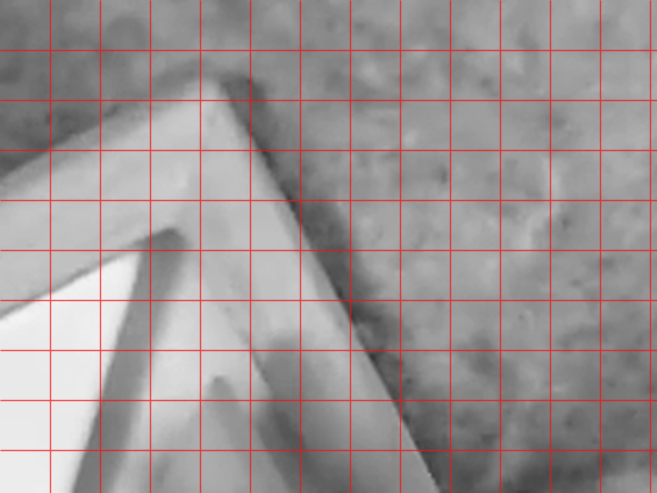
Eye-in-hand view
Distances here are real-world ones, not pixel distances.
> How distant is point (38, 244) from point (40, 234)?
0.1cm.
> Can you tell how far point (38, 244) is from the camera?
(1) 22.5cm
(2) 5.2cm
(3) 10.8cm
(3) 10.8cm
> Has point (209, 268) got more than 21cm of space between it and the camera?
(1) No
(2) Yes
(1) No
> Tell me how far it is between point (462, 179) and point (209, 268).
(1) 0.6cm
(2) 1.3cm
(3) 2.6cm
(3) 2.6cm
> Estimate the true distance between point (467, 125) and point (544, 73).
0.8cm.
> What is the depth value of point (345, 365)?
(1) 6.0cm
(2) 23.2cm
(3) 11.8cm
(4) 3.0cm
(3) 11.8cm
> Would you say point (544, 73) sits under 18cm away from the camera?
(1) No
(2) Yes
(2) Yes
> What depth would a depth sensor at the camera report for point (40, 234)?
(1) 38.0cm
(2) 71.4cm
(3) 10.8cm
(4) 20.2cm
(3) 10.8cm
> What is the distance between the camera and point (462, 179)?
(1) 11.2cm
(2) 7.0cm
(1) 11.2cm
